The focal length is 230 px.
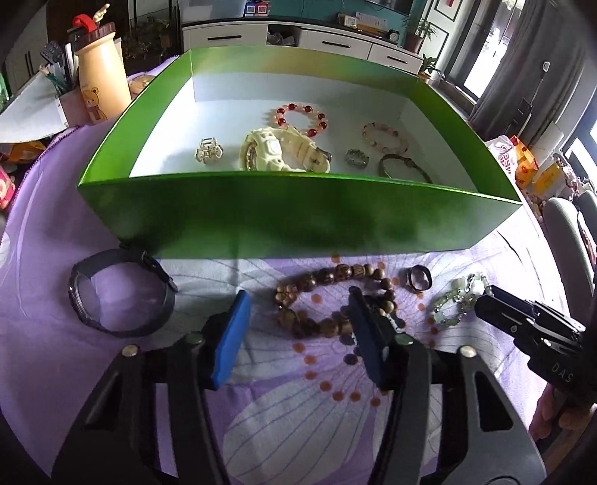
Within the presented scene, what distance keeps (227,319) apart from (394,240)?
106 millimetres

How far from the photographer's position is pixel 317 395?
0.10 meters

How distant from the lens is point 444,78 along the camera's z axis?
182.1 cm

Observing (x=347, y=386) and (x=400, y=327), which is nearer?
(x=347, y=386)

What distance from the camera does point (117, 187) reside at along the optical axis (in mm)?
70

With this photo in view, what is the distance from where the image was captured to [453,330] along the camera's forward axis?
132mm

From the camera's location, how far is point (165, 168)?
163mm

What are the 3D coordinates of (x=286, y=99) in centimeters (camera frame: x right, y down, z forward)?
(-1.4, -16.3, 23.8)

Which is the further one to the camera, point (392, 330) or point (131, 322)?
point (131, 322)

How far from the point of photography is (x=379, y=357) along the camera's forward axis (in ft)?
0.22

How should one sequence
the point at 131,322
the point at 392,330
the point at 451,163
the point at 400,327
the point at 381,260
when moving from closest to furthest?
1. the point at 392,330
2. the point at 131,322
3. the point at 400,327
4. the point at 381,260
5. the point at 451,163

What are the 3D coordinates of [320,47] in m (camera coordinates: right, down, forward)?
(0.167, -1.436, 1.304)

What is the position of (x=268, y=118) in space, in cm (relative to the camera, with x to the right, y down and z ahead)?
(-3.1, -12.2, 21.5)

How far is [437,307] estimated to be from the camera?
14.1 cm

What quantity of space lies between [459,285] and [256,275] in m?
0.16

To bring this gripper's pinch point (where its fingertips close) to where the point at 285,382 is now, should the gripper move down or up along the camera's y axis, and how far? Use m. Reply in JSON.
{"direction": "down", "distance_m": 0.044}

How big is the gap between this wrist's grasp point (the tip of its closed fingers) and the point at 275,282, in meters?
0.02

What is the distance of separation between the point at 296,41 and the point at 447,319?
75.06 inches

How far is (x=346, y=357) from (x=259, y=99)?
0.881 feet

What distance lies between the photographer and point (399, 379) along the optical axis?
0.198 feet

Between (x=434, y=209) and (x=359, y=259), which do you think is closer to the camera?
(x=434, y=209)

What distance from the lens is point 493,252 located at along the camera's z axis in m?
0.18

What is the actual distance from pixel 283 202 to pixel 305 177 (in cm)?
1.7

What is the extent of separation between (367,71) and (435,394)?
1.034ft

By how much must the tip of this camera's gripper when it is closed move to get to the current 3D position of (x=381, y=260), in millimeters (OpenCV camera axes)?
(58, -18, 22)

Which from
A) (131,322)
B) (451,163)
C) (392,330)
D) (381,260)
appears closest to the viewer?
(392,330)

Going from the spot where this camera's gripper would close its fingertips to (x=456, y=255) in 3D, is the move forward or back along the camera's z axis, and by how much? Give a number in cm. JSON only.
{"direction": "forward", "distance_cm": 3.7}
